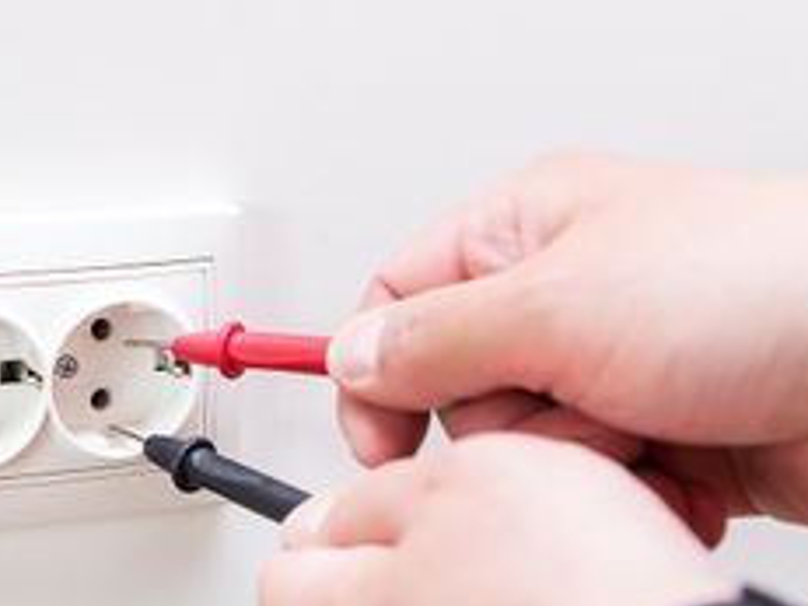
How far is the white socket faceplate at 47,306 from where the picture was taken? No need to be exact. 30 in
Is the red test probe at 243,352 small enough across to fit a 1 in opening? Yes
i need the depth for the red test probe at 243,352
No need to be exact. 30 in
